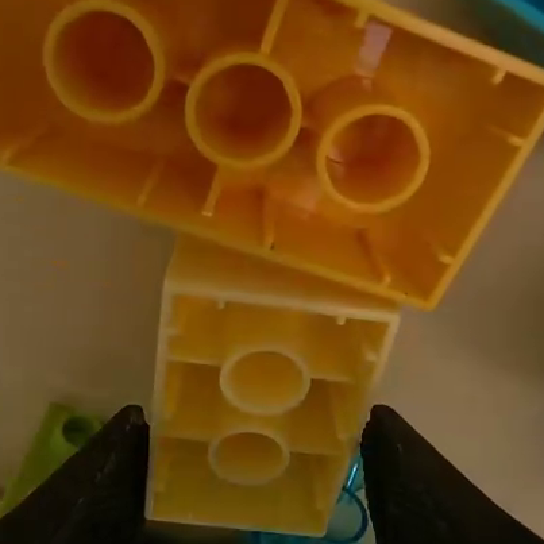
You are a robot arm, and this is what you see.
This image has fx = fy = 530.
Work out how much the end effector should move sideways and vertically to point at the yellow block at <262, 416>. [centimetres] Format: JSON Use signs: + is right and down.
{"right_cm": 0.1, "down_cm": -1.2}
